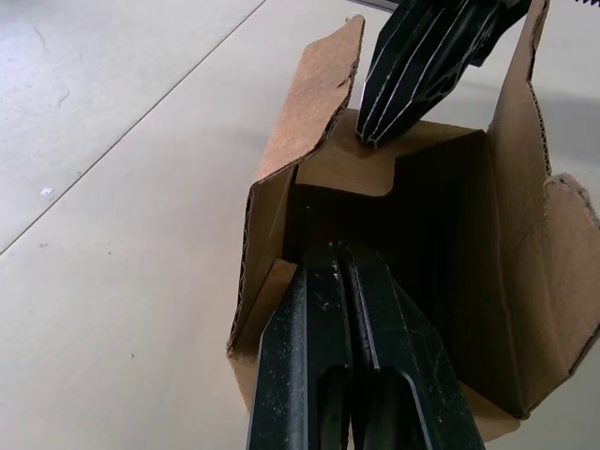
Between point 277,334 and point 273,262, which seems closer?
point 277,334

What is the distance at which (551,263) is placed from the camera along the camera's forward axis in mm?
68

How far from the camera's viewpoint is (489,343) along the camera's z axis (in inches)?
3.68

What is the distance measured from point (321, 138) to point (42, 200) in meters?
0.182

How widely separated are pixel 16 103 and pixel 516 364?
28.5 centimetres

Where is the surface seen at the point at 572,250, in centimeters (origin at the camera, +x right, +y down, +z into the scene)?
(4.6, 0.5, 6.1)

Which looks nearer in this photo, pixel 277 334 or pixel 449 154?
pixel 277 334

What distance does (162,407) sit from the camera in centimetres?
12.6

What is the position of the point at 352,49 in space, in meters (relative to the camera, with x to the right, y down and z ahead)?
(0.012, -0.039, 0.084)

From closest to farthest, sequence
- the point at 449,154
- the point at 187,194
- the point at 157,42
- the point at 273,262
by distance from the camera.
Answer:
the point at 273,262
the point at 449,154
the point at 187,194
the point at 157,42

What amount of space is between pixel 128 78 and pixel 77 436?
21.4 centimetres

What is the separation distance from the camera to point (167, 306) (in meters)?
0.153

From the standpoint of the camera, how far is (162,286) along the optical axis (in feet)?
0.521

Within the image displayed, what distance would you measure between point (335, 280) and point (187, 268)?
0.110m

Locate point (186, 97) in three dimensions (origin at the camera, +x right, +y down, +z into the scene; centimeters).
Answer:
(-7.3, -8.1, 23.9)

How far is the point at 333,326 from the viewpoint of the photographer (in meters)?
0.060

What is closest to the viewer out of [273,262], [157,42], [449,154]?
[273,262]

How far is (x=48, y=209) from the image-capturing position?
18.5 cm

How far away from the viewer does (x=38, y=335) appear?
14.3cm

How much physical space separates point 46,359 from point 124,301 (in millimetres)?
33

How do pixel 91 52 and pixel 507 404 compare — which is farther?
pixel 91 52

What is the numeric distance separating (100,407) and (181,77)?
206 mm

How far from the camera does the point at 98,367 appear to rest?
0.135 metres
